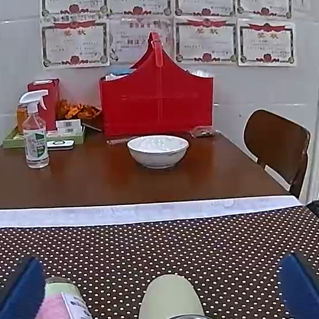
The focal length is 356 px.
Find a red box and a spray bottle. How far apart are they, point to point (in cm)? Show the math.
Red box: pixel (157, 103), depth ≈ 125.4 cm
Spray bottle: pixel (35, 132), depth ≈ 93.3 cm
Difference across the image ≈ 35.5 cm
Depth difference = 125.4 - 93.3 = 32.1 cm
Total distance = √(difference across the image² + depth difference²) = √(35.5² + 32.1²) = 47.9 cm
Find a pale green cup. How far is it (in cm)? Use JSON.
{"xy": [170, 307], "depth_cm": 34.7}
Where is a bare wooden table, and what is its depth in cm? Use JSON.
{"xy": [112, 181], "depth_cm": 85.9}
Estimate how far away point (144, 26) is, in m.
1.34
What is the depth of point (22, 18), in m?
1.26
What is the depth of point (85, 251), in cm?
57.0
